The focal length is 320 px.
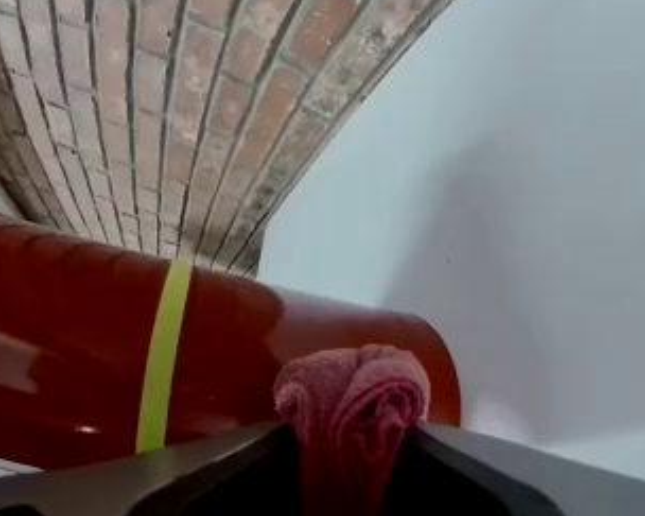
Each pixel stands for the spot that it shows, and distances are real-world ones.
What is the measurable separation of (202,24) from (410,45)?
23.8 centimetres

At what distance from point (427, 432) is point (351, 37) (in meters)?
0.38

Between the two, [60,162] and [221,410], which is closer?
[221,410]

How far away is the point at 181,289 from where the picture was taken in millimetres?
125

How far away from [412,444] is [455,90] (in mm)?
250

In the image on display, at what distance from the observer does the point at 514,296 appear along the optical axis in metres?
0.14

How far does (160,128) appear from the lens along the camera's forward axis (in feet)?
1.59

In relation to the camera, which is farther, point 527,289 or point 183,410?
point 527,289

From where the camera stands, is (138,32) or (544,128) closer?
(544,128)

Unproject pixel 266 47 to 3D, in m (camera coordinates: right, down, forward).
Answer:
(-0.070, -0.249, 0.343)

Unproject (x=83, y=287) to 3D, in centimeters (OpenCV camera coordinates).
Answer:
(-9.0, 1.1, 10.7)

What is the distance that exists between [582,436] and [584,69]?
0.597 ft

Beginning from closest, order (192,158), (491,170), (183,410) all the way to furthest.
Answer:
1. (183,410)
2. (491,170)
3. (192,158)

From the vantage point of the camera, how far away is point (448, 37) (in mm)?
251

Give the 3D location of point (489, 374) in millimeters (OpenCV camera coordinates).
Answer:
(85, 60, 146)

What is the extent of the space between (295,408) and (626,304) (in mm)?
130

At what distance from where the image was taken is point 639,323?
0.291ft

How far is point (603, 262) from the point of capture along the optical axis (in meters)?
0.11

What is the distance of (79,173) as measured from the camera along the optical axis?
2.029 feet

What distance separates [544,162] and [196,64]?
41.3cm

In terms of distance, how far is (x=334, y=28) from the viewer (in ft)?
1.02

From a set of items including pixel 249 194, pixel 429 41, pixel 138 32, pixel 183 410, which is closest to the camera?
pixel 183 410

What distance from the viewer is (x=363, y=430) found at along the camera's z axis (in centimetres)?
8.4
